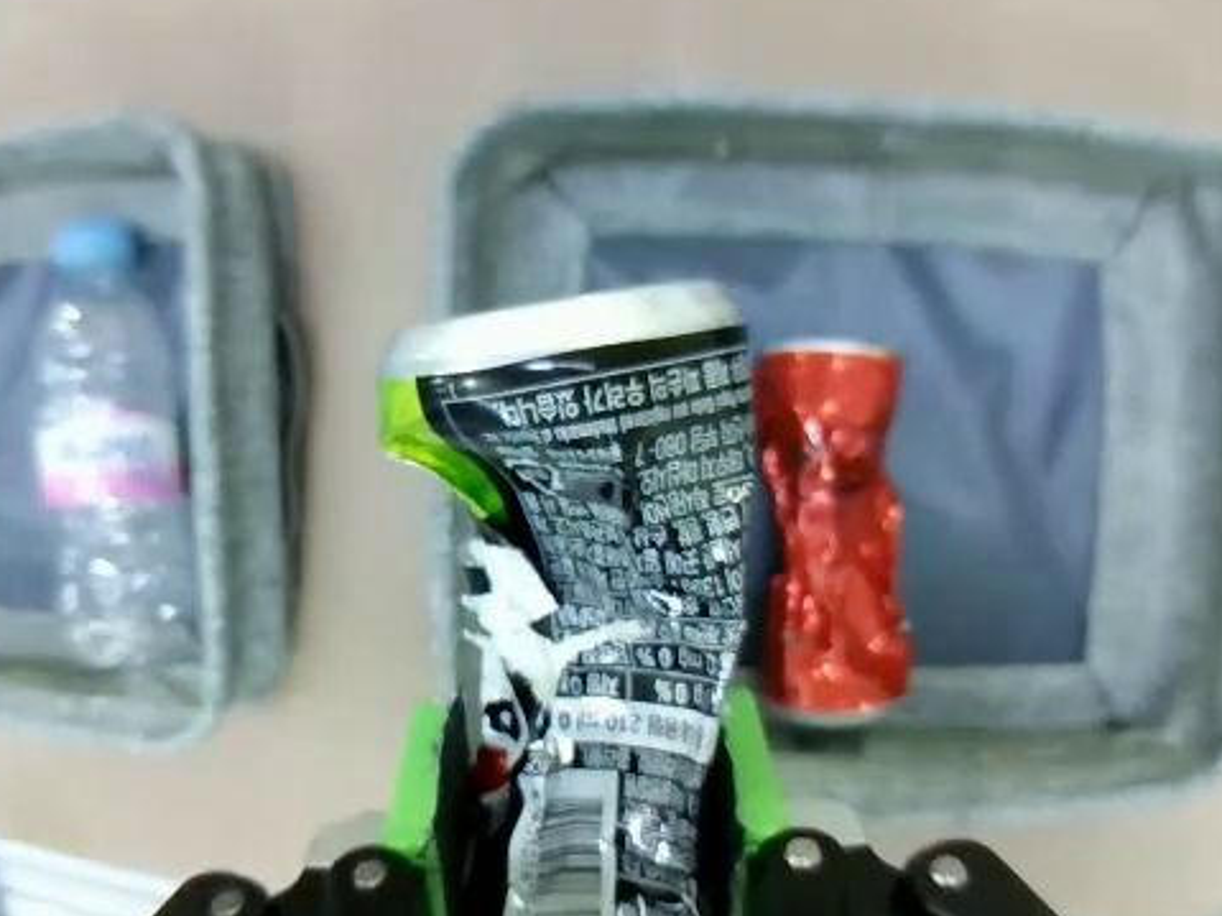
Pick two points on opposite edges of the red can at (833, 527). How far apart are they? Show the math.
Actual size ≈ 12.2 cm
Edges: (830, 342), (838, 717)
Size in pixels = sqrt((838 - 830)^2 + (717 - 342)^2) = 375 px
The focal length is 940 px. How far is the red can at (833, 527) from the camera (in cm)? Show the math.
Distance from the camera = focal length * actual size / size in pixels = 940 * 12.2 / 375 = 30.6 cm
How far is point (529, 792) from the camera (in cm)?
11.6
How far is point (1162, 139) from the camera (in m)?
0.229
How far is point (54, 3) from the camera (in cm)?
34.5
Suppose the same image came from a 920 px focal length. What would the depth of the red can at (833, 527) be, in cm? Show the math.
Distance from the camera = focal length * actual size / size in pixels = 920 * 12.2 / 375 = 29.9 cm
